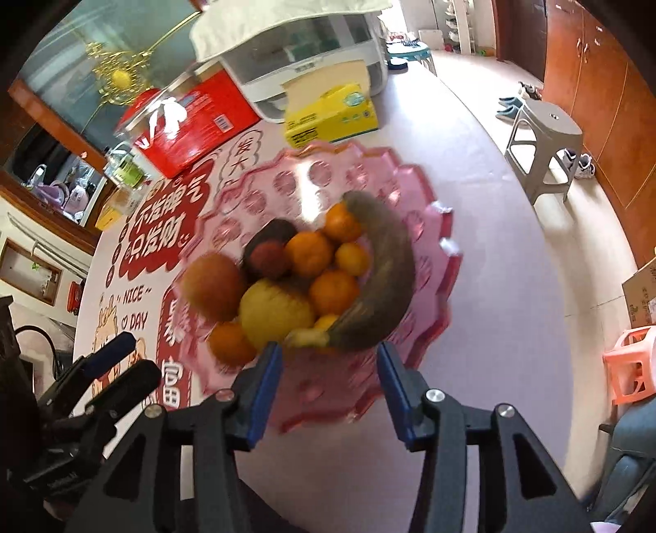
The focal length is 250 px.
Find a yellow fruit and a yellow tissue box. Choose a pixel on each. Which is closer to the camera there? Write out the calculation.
Yellow fruit: pixel (351, 258), depth ≈ 22.0 cm
Yellow tissue box: pixel (342, 112), depth ≈ 28.5 cm
Depths: 22.0 < 28.5
Closer to the camera: yellow fruit
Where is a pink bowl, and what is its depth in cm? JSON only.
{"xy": [322, 387], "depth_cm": 17.6}
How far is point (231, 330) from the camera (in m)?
0.194
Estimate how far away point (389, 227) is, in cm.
17.9
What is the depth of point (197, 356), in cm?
20.3
